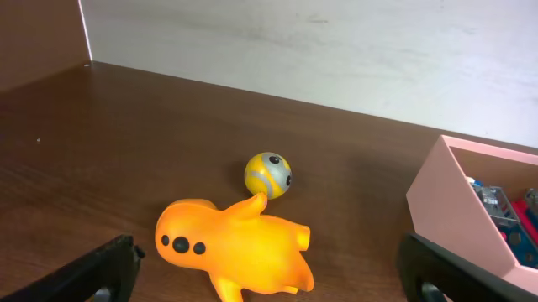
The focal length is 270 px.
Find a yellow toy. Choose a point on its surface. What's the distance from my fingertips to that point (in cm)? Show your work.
Where the fingertips would meet: pixel (267, 248), depth: about 9.5 cm
Yellow toy: pixel (241, 244), depth: about 22.2 cm
Forward = object depth - fingertip depth = 22.2 - 9.5 = 12.7 cm
Right of the fingertips: about -2.2 cm
Down from the fingertips: about 4.2 cm
Straight-line distance = sqrt(forward^2 + right^2 + down^2) = sqrt(12.7^2 + (-2.2)^2 + 4.2^2) = 13.6 cm
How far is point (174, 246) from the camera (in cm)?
21.6
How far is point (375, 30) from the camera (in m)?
0.514
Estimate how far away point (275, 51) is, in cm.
57.1
